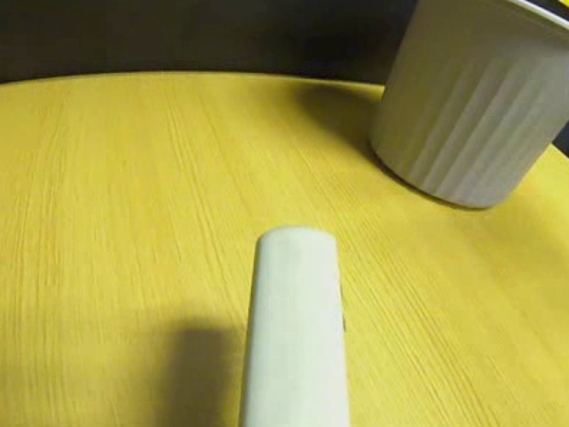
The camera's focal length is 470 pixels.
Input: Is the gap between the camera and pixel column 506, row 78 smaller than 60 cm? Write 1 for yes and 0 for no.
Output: 1
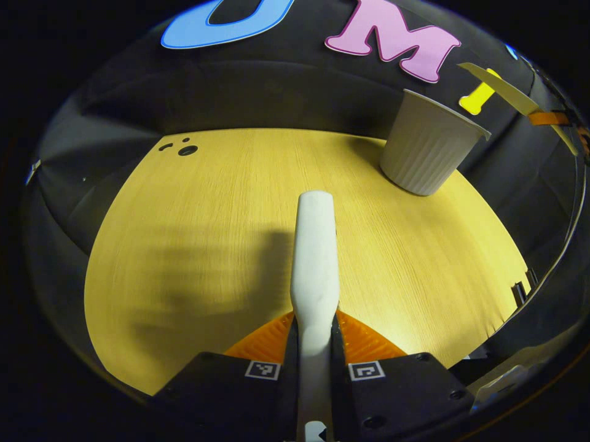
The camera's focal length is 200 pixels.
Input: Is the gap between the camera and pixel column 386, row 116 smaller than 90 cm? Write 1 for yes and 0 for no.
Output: 1
